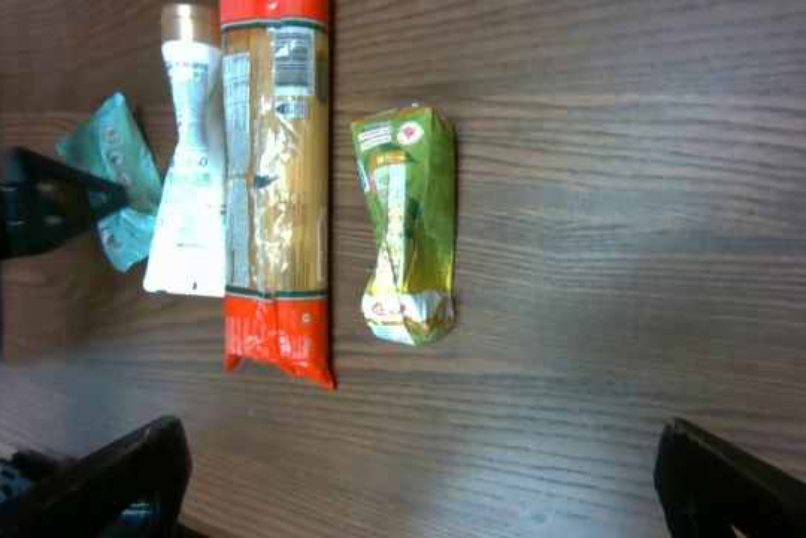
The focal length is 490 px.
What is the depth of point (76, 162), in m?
0.411
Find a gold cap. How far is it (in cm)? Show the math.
Location: (190, 21)
Endpoints: (162, 21), (219, 26)
Size in pixels = sqrt((219 - 162)^2 + (26 - 21)^2) = 57 px
Actual size: about 4.1 cm
Depth = focal length * actual size / size in pixels = 490 * 4.1 / 57 = 35.2 cm
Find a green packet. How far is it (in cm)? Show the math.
Location: (402, 136)
Endpoints: (402, 110), (414, 344)
Size in pixels = sqrt((414 - 402)^2 + (344 - 110)^2) = 234 px
Actual size: about 13.8 cm
Depth = focal length * actual size / size in pixels = 490 * 13.8 / 234 = 28.9 cm
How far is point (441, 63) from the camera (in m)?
0.309
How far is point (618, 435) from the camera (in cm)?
28.1
